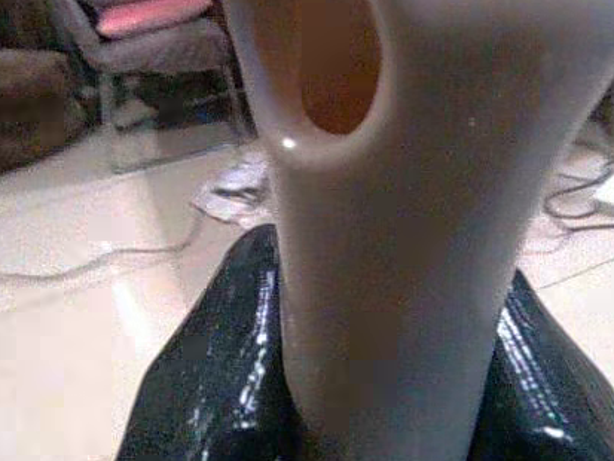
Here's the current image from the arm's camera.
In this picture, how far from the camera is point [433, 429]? Approx. 0.059 metres.
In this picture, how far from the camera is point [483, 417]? Approx. 0.063 metres.
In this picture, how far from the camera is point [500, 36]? Approx. 0.055 metres.
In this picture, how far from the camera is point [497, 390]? Approx. 0.063 metres.
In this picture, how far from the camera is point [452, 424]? Approx. 0.060 metres.
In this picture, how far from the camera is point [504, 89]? Approx. 0.058 metres.
